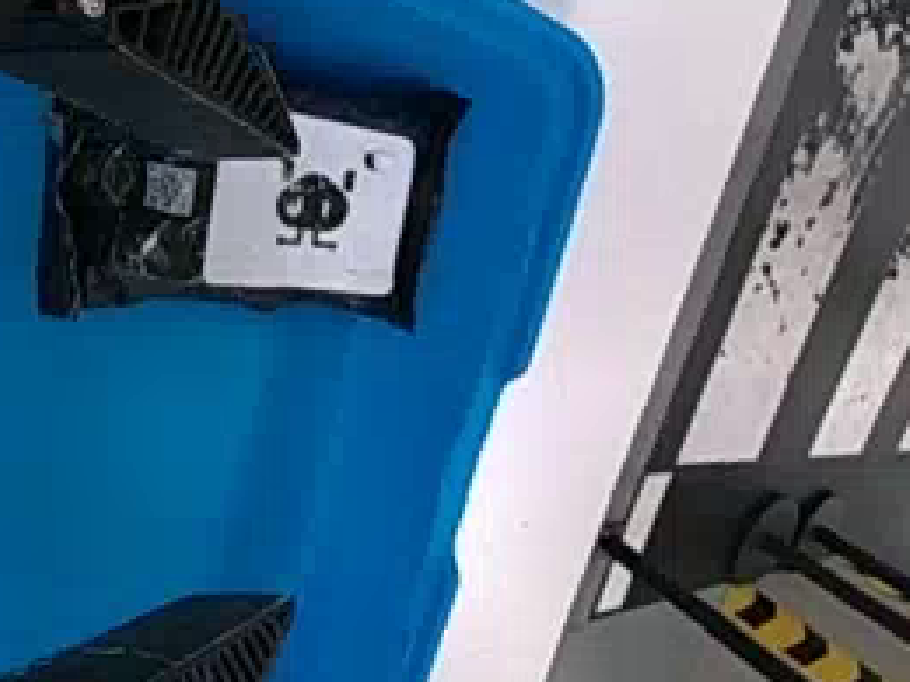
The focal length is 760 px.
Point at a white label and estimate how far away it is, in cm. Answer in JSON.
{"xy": [306, 229], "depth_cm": 24.3}
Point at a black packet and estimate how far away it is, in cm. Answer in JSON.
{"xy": [131, 243], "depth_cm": 21.8}
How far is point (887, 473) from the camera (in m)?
3.06
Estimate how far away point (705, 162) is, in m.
0.42
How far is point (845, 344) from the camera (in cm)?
233.5
